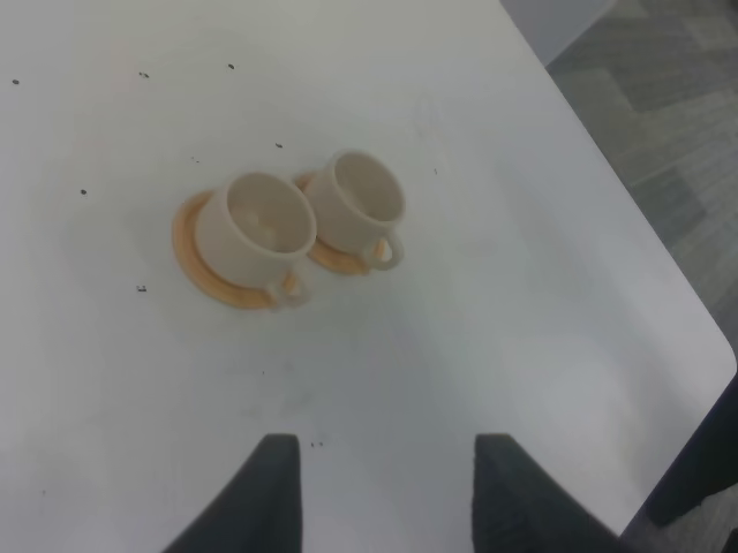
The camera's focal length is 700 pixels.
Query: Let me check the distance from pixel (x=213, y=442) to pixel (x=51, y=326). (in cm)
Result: 8.4
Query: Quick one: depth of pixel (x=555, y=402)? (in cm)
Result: 43.3
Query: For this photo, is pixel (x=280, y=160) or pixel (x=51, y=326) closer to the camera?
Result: pixel (x=51, y=326)
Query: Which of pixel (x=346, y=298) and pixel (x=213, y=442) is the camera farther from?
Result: pixel (x=346, y=298)
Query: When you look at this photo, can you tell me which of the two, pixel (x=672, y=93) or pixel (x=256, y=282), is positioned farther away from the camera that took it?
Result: pixel (x=672, y=93)
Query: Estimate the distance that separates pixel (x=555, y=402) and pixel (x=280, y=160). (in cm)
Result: 22.1
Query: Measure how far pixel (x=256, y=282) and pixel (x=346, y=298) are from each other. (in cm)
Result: 5.5
